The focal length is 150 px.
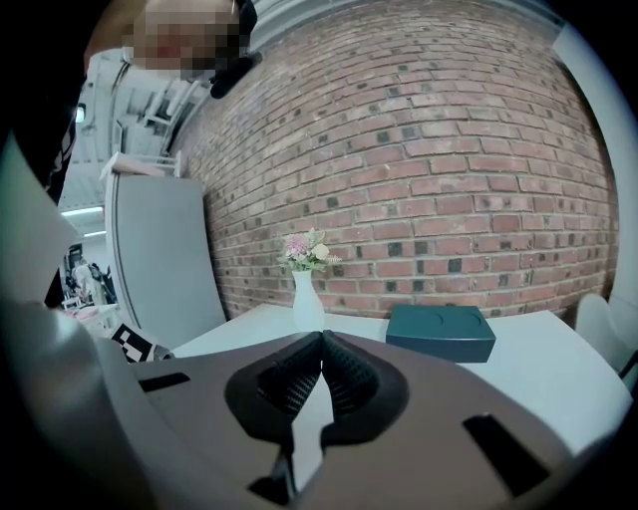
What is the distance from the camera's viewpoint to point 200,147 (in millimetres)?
883

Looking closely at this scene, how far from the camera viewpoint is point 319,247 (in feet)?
1.373

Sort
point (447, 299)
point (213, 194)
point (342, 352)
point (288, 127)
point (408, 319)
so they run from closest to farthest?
point (342, 352)
point (408, 319)
point (447, 299)
point (288, 127)
point (213, 194)

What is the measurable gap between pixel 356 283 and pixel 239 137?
979 mm

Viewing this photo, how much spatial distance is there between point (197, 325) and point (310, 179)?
1.036m

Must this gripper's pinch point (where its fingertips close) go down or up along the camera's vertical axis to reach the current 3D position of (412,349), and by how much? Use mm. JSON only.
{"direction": "down", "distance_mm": 155}

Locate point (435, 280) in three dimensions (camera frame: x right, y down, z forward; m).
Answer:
(0.362, 0.072, 0.403)

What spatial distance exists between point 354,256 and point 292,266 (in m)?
0.211

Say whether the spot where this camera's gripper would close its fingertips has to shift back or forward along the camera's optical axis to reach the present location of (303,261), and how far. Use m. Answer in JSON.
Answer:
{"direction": "forward", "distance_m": 0.303}

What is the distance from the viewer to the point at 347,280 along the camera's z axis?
537 millimetres

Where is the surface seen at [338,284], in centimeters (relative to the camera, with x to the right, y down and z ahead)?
(7.0, 10.1, 55.5)

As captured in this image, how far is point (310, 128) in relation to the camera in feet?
1.595

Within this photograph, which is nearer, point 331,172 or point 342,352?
point 342,352

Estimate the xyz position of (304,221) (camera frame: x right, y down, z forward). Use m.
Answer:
(-0.059, -0.139, 0.571)

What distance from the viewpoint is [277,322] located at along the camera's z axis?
57.1cm

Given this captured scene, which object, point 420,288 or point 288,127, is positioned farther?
point 288,127

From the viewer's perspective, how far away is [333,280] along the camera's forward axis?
0.562 meters

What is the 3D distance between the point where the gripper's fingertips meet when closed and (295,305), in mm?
400

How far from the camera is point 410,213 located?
0.406m

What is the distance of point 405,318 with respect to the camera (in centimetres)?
35.3

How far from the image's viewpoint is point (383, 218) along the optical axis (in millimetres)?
444

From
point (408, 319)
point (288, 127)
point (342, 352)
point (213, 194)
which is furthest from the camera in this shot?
point (213, 194)

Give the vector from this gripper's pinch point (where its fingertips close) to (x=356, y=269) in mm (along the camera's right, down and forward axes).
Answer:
(134, -11, 407)

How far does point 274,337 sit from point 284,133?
2.681 ft

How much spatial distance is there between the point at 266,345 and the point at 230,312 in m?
1.159

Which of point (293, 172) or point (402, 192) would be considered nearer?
point (402, 192)

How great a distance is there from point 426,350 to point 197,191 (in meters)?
1.305
